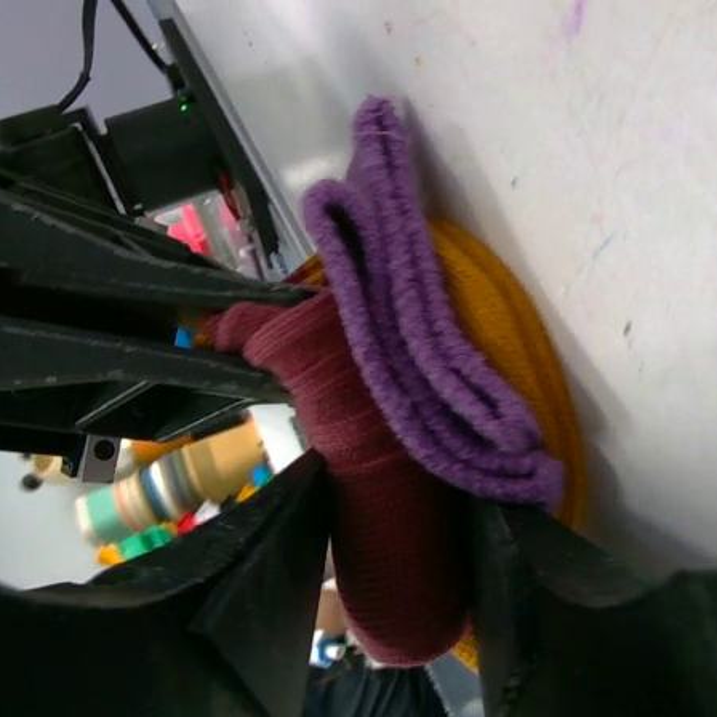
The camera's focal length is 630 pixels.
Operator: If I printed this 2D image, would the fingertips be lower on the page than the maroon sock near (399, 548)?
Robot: No.
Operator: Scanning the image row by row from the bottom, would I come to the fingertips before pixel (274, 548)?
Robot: No.
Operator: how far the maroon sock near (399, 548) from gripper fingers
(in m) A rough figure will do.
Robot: Distance is 0.03 m.
